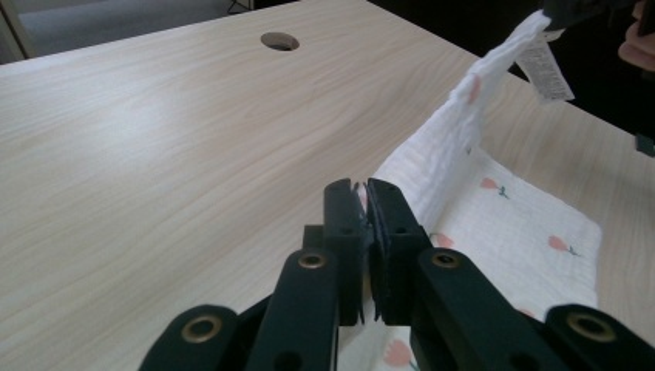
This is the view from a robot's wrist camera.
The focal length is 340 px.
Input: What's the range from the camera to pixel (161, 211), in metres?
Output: around 0.232 m
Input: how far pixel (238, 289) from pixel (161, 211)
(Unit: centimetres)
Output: around 8.1 cm
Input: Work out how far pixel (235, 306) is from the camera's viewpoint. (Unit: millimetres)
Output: around 199 mm
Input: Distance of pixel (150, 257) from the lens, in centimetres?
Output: around 20.8 cm
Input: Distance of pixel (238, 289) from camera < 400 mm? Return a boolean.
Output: true
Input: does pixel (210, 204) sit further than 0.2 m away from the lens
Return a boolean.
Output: true
